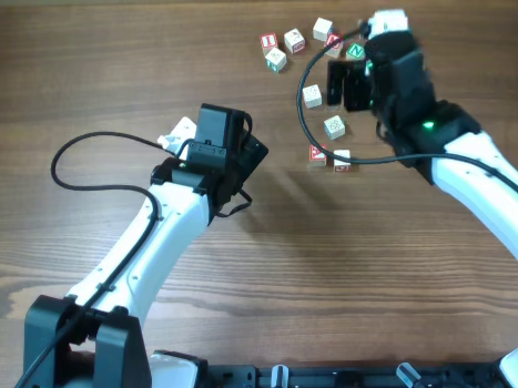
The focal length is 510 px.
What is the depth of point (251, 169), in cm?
76.7
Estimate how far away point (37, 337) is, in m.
0.421
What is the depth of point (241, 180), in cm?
76.9
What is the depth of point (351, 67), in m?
0.676
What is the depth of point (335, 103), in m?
0.728
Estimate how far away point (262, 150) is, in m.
0.783
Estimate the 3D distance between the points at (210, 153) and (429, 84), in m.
0.280
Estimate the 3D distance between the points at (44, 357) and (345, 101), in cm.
46.9
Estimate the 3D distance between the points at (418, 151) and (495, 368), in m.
0.341
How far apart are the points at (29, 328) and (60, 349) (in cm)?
5.1
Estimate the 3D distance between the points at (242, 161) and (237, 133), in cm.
10.5
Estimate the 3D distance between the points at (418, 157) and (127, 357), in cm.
35.1
